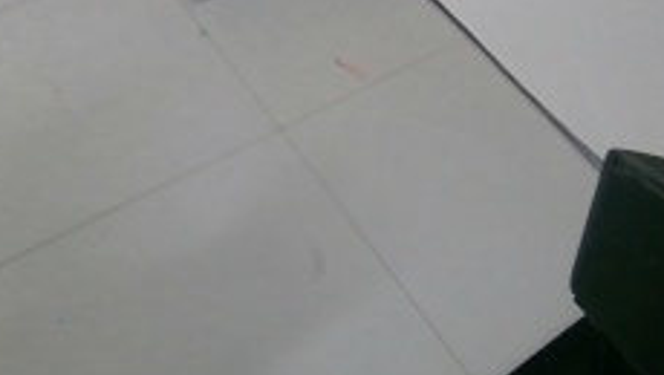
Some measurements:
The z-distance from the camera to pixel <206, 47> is 0.231 meters.
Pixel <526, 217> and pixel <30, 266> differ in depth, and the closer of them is pixel <30, 266>.
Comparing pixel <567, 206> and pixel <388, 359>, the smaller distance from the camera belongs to pixel <388, 359>.
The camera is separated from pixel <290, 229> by 0.203 meters.
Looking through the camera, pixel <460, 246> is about 0.219 meters away.
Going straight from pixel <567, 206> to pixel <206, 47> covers 0.142 meters.
